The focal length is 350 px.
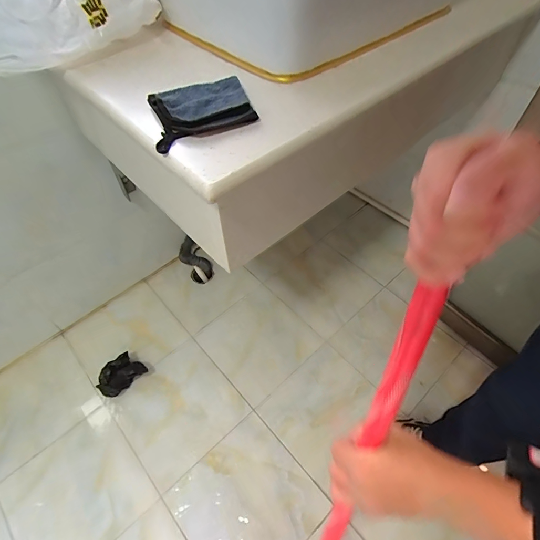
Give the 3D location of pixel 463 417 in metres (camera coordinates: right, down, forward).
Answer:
(0.354, 0.271, 0.635)

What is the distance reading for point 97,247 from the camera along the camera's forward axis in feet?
3.375

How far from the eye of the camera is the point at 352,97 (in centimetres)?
48.7

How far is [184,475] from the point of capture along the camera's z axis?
2.858 feet

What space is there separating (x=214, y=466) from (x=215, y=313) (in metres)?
0.445

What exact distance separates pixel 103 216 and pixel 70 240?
0.110 meters

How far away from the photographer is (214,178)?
37.4 cm

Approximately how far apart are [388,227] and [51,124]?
115.0 cm

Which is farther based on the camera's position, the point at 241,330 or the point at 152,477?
the point at 241,330

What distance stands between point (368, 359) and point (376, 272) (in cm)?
35.6

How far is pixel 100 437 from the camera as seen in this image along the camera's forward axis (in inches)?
34.98

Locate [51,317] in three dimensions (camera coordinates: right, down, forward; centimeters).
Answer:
(-65.4, 14.1, 103.8)

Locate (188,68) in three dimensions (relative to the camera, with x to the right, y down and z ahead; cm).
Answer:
(-13.0, -32.4, 55.5)

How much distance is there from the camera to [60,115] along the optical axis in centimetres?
62.6

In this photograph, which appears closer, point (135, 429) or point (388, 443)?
point (388, 443)

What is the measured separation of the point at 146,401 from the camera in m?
0.962

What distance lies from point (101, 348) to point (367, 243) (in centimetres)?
98.3

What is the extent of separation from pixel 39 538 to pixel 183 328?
584 mm

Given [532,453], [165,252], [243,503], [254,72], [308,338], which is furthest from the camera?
[165,252]

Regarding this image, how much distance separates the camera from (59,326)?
1072 millimetres

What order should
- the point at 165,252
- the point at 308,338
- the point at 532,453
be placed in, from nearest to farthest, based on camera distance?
the point at 532,453, the point at 308,338, the point at 165,252

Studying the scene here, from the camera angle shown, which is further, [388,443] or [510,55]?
[510,55]

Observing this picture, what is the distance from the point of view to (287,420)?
0.940m
